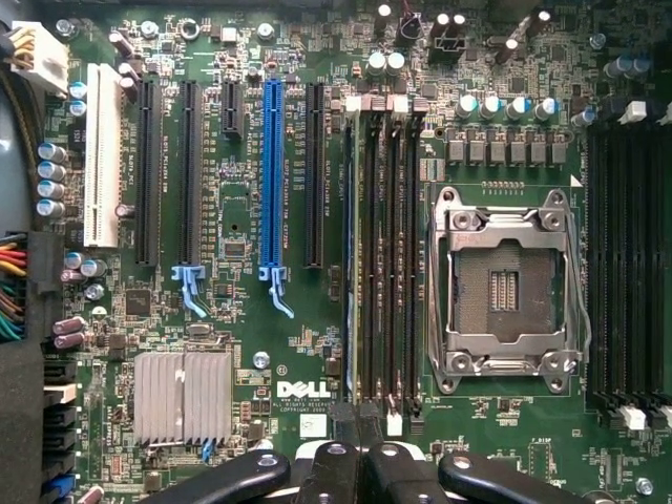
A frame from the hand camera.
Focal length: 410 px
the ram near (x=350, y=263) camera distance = 200 millimetres.
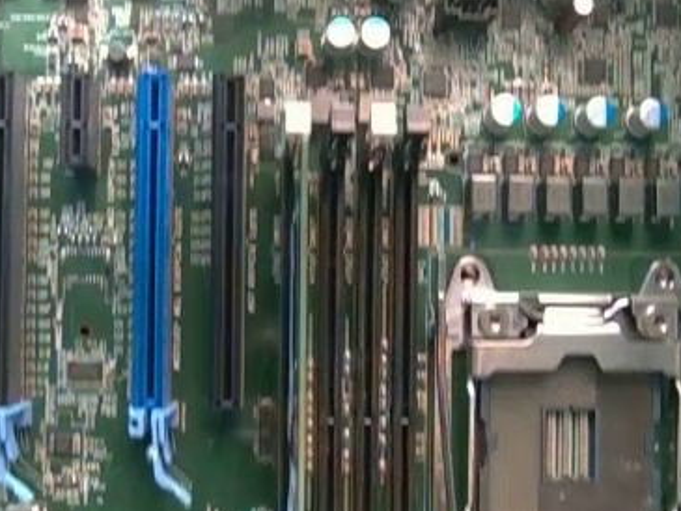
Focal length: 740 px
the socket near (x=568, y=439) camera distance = 212 millimetres.
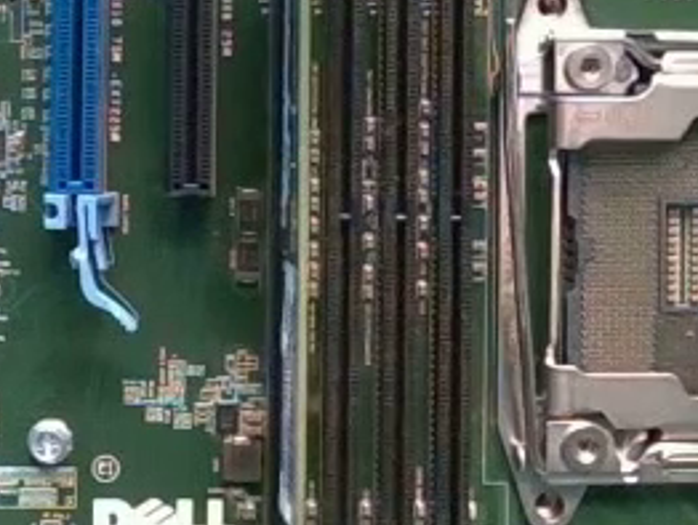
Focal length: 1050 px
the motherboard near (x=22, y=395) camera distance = 195 millimetres.
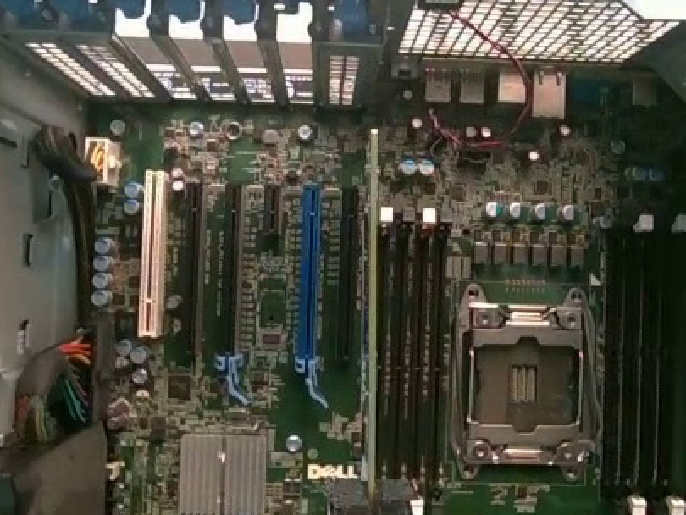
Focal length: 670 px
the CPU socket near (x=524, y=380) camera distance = 357 millimetres.
